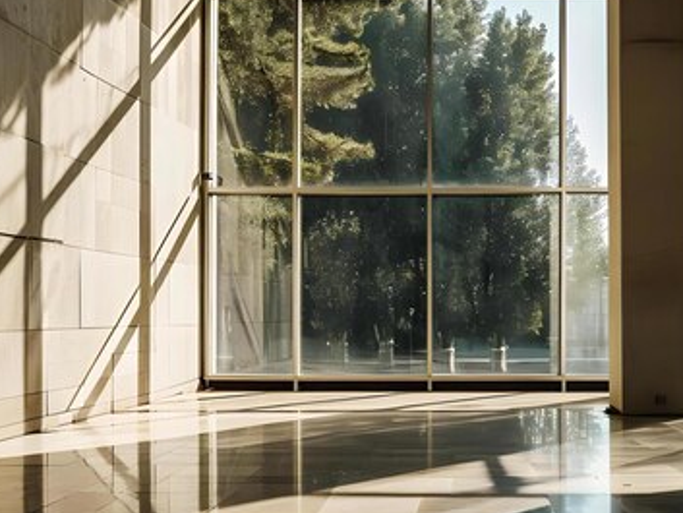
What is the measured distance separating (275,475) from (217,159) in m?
10.1

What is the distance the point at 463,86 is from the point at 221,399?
6.67m

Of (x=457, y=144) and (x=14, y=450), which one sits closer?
(x=14, y=450)

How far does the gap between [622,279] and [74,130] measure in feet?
22.5

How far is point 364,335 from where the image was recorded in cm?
1704

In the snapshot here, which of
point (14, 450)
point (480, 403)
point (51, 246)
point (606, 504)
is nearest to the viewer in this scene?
point (606, 504)

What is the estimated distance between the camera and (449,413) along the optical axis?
1281cm

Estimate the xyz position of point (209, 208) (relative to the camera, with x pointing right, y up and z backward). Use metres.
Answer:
(-2.19, 0.81, -17.20)

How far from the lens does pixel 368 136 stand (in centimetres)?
1723

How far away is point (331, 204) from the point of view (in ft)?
56.4

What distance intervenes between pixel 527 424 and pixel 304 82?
8.40 m

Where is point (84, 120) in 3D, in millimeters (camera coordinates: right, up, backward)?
(-3066, 1618, -12444)

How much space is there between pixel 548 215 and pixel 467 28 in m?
3.52

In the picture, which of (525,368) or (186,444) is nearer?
(186,444)

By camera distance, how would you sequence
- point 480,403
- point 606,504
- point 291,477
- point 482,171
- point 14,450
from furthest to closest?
point 482,171 > point 480,403 > point 14,450 > point 291,477 > point 606,504

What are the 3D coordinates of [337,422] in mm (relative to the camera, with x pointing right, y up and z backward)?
(-43, -1944, -11722)

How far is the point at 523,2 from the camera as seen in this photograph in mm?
17095

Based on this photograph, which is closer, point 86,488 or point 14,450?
point 86,488

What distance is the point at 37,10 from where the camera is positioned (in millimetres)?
11253

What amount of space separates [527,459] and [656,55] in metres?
6.29

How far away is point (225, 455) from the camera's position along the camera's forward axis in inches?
355

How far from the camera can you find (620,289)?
12.4m

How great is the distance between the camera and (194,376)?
16658 mm
